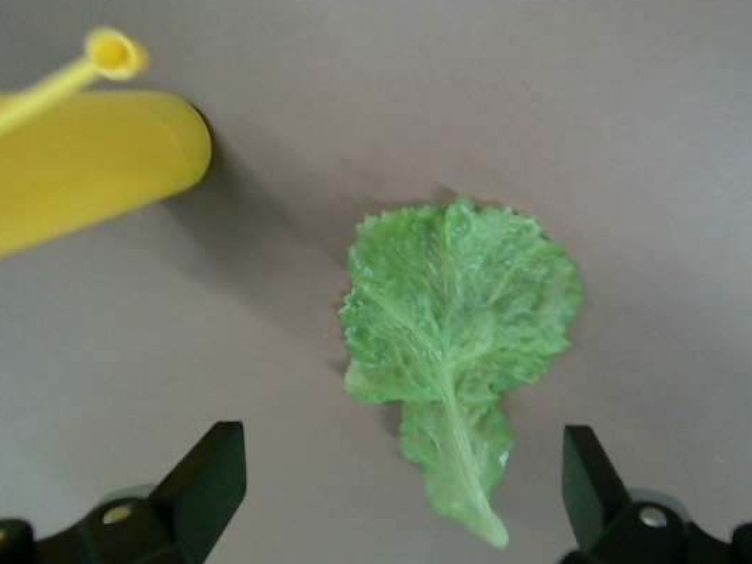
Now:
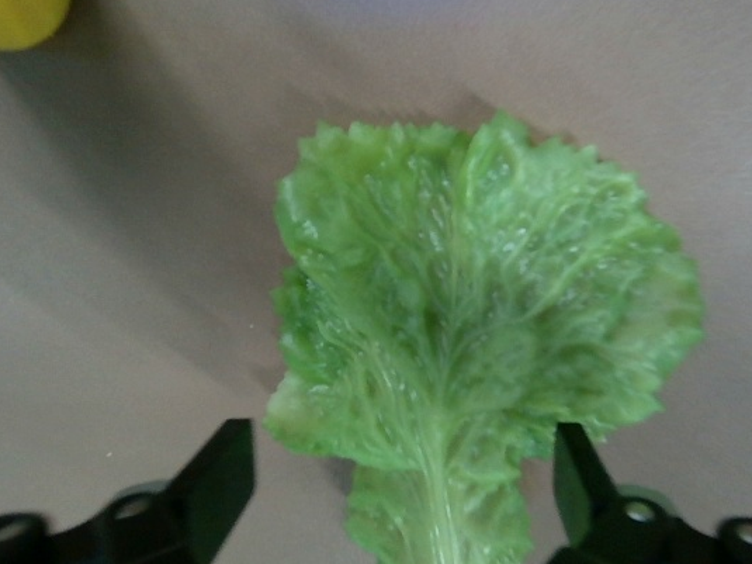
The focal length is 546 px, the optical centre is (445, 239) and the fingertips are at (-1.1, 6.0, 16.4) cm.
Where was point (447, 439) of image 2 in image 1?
[454, 379]
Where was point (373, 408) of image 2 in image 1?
[409, 369]
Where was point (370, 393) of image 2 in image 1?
[405, 361]
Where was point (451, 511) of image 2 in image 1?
[463, 424]
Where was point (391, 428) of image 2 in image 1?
[421, 378]
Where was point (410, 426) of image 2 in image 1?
[432, 375]
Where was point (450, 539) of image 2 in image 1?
[464, 439]
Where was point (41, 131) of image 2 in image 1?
[189, 235]
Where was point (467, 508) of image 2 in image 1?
[471, 422]
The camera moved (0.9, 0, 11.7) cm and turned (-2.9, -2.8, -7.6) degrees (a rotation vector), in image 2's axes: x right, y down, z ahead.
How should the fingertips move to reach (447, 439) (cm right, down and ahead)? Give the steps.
In image 1: (454, 379)
Lens distortion: small
Corrected for the turn = (454, 379) rotated by (2.9, 2.8, 7.6) degrees = (464, 352)
Parallax in y = 352 - 439 = -87 px
Pixels from centre = 352 - 239 = 113 px
Depth = (focal length * move down - pixels from centre * move ahead) / parallax = (546 * 0 - 113 * 11.7) / (-87) = (0 - 1322.1) / (-87) = -1322.1 / (-87) = 15.2 cm
Right of the camera = (x - centre x) * depth / focal length = (447 - 445) * 15.2 / 546 = 0.1 cm
Down from the camera = (y - centre y) * depth / focal length = (439 - 239) * 15.2 / 546 = 5.6 cm
Offset = (right, down, depth) - fingertips = (0.1, 5.6, 15.2) - (-1.1, 6.0, 16.4) = (1.2, -0.4, -1.2) cm
If I closed now, would that point be between the fingertips? yes
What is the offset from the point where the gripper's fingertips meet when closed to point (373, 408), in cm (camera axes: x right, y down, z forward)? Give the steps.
In image 1: (409, 369)
Lens distortion: small
Corrected for the turn = (409, 369) rotated by (2.9, 2.8, 7.6) degrees = (421, 336)
Parallax in y = 336 - 408 = -72 px
Pixels from centre = 336 - 239 = 97 px
Depth = (focal length * move down - pixels from centre * move ahead) / parallax = (546 * 0 - 97 * 11.7) / (-72) = (0 - 1134.9) / (-72) = -1134.9 / (-72) = 15.8 cm
Right of the camera = (x - centre x) * depth / focal length = (373 - 445) * 15.8 / 546 = -2.1 cm
Down from the camera = (y - centre y) * depth / focal length = (408 - 239) * 15.8 / 546 = 4.9 cm
Offset = (right, down, depth) - fingertips = (-2.1, 4.9, 15.8) - (-1.1, 6.0, 16.4) = (-1.0, -1.1, -0.6) cm
If I closed now, would that point be between the fingertips? maybe
